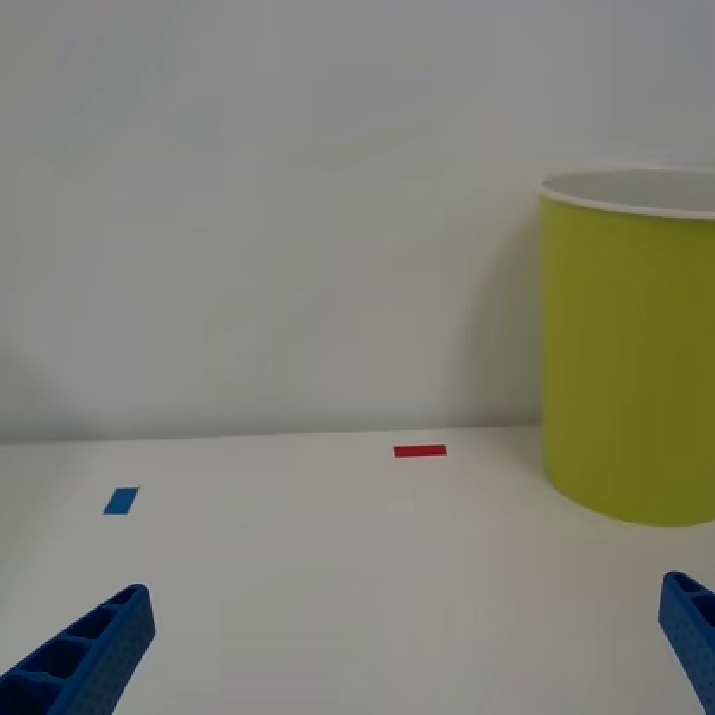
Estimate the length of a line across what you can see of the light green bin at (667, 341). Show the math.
Real size ≈ 28.3 cm
Opposite edges: (684, 170), (684, 525)
Size in the image = 525 − 170 = 355 px
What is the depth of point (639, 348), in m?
0.433
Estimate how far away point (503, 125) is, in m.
0.531
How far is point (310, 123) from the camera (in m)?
0.523
